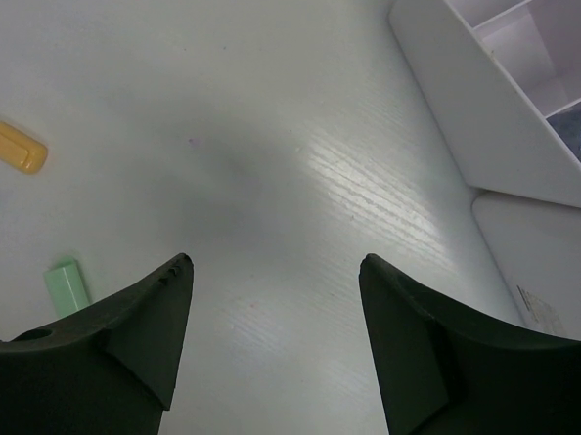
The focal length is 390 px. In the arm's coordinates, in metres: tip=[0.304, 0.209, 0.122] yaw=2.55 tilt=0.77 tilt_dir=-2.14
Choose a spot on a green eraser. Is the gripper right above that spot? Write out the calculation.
Green eraser: pixel (64, 281)
Where the gripper would land: (282, 221)
Gap right in the picture ≈ -0.161 m
Gap up in the picture ≈ -0.042 m
Picture right, in the arm's axes = (cos(yaw), sin(yaw)) = (cos(2.55), sin(2.55)) = (-0.830, 0.558)
Picture up, in the arm's axes = (-sin(yaw), cos(yaw)) = (-0.558, -0.830)
Move = gap right × picture right + gap up × picture up = -0.161 × (-0.830, 0.558) + (-0.042) × (-0.558, -0.830) = (0.157, -0.055) m
New position = tip + move = (0.304, 0.209) + (0.157, -0.055) = (0.461, 0.154) m
Length of the move = √(0.157² + (-0.055)²) = 0.166 m
Lined up (within 0.02 m)? 0.166 ≥ 0.02, so no
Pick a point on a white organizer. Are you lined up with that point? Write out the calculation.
White organizer: pixel (494, 36)
Where the gripper would land: (282, 221)
Gap right in the picture ≈ 0.150 m
Gap up in the picture ≈ 0.130 m
Picture right, in the arm's axes = (cos(yaw), sin(yaw)) = (cos(2.55), sin(2.55)) = (-0.830, 0.558)
Picture up, in the arm's axes = (-sin(yaw), cos(yaw)) = (-0.558, -0.830)
Move = gap right × picture right + gap up × picture up = 0.150 × (-0.830, 0.558) + 0.130 × (-0.558, -0.830) = (-0.197, -0.024) m
New position = tip + move = (0.304, 0.209) + (-0.197, -0.024) = (0.107, 0.185) m
Length of the move = √((-0.197)² + (-0.024)²) = 0.198 m
Lined up (within 0.02 m)? 0.198 ≥ 0.02, so no
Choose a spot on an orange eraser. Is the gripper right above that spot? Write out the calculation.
Orange eraser: pixel (0, 139)
Where the gripper would land: (282, 221)
Gap right in the picture ≈ -0.198 m
Gap up in the picture ≈ 0.061 m
Picture right, in the arm's axes = (cos(yaw), sin(yaw)) = (cos(2.55), sin(2.55)) = (-0.830, 0.558)
Picture up, in the arm's axes = (-sin(yaw), cos(yaw)) = (-0.558, -0.830)
Move = gap right × picture right + gap up × picture up = -0.198 × (-0.830, 0.558) + 0.061 × (-0.558, -0.830) = (0.130, -0.161) m
New position = tip + move = (0.304, 0.209) + (0.130, -0.161) = (0.434, 0.048) m
Length of the move = √(0.130² + (-0.161)²) = 0.207 m
Lined up (within 0.02 m)? 0.207 ≥ 0.02, so no
